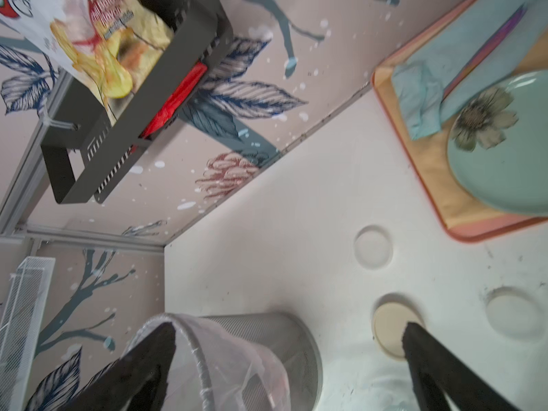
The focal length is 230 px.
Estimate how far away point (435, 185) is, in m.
0.381
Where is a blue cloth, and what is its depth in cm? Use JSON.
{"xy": [421, 78], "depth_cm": 42.3}
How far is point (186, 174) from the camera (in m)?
0.665
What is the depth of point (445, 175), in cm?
37.6
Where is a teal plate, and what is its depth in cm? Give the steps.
Location: (545, 172)
Edges: (531, 72), (531, 215)
Span in pixels = 215 - 72 = 143 px
Real span ≈ 19.6 cm
Distance from the camera = focal length × real span / span in pixels = 230 × 19.6 / 143 = 31.5 cm
